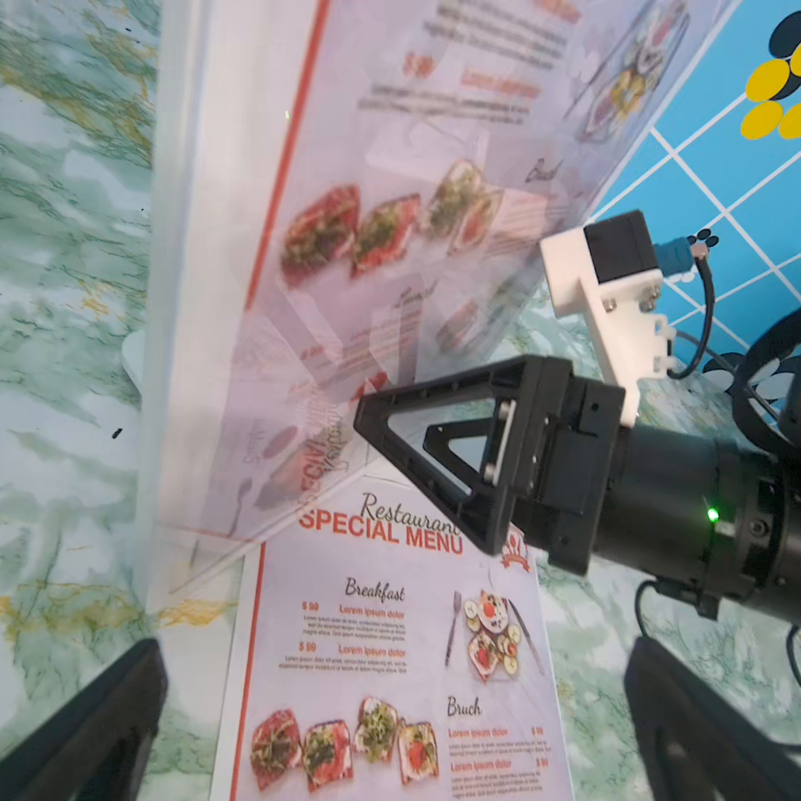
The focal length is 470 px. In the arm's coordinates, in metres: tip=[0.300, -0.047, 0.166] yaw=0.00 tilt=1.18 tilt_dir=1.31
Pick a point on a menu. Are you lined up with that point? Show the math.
Menu: pixel (389, 730)
Where the gripper would land if lowered vertically: (191, 720)
Error right in the image ≈ 0.099 m
Error up in the image ≈ -0.001 m
Image right, in the arm's axes = (cos(yaw), sin(yaw)) = (cos(0.00), sin(0.00)) = (1.000, 0.000)
Image up, in the arm's axes = (-sin(yaw), cos(yaw)) = (0.000, 1.000)
Move = error right · image right + error up · image up = 0.099 · (1.000, 0.000) + (-0.001) · (0.000, 1.000) = (0.099, -0.001) m
Target = tip + move = (0.300, -0.047) + (0.099, -0.001) = (0.399, -0.048) m
Length of the move = √(0.099² + (-0.001)²) = 0.099 m
Lined up (within 0.02 m)? 0.099 ≥ 0.02, so no
